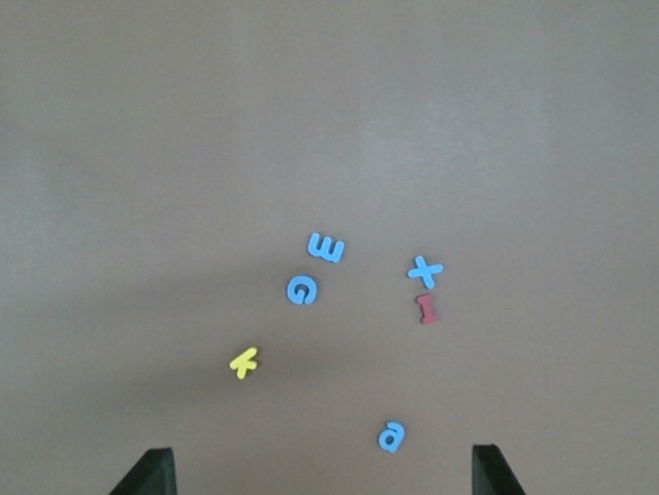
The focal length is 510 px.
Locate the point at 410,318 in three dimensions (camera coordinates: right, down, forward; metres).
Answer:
(0.091, 0.079, 0.553)

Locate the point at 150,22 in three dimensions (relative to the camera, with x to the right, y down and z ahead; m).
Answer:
(-0.184, -0.231, 0.538)

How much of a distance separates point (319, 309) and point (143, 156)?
0.247 metres

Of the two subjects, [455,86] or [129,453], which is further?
[129,453]

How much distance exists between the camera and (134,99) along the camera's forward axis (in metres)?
0.544

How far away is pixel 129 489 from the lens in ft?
0.400

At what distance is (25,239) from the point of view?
55.6cm

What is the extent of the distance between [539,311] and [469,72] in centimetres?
27.3

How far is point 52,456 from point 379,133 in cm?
51.3

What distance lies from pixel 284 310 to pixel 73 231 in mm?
241

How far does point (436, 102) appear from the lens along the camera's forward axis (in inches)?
21.14

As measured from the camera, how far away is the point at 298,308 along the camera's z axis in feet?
1.820

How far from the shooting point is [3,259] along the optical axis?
1.831 feet

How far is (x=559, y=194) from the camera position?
1.772 ft

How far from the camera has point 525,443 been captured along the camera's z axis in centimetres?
56.0

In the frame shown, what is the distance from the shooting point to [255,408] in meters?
0.564

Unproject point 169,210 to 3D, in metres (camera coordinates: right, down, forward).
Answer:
(-0.170, -0.039, 0.551)

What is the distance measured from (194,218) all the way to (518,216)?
352mm

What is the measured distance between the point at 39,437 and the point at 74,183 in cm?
28.7
